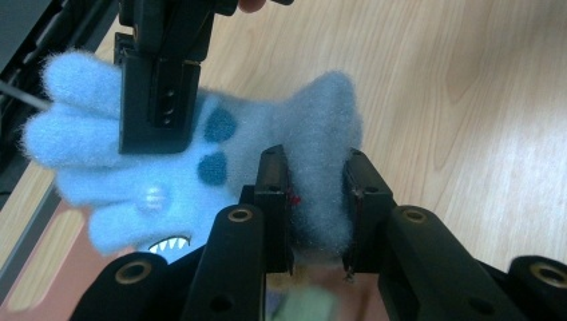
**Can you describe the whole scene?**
Black gripper jaws reach in from the bottom of the view around a soft, fuzzy blue item with darker spots and a patch of white teeth. Another black mechanical part touches the item from above. A light wood-grain surface lies behind them, with a dark object at the upper left.

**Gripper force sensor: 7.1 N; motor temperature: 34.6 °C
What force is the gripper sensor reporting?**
The gripper force sensor reports 7.1 N.

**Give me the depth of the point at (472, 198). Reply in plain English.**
The camera sees the point at (472, 198) at a depth of 20.6 cm.

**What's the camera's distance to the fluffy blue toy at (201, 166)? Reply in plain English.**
Looking through the camera, the fluffy blue toy at (201, 166) is about 11.2 cm away.

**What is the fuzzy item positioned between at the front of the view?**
It is between the two black jaws of the gripper.

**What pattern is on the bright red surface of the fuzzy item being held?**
The fuzzy item isn't bright red; it is light blue with darker blue spots.

